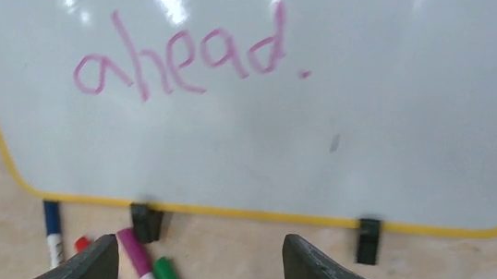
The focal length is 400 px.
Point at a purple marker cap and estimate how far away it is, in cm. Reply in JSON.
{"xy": [139, 260], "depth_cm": 29.5}
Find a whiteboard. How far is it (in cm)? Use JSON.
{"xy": [331, 94], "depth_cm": 20.7}
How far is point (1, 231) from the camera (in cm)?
34.6
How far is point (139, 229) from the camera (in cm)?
28.0
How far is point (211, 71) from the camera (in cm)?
22.0
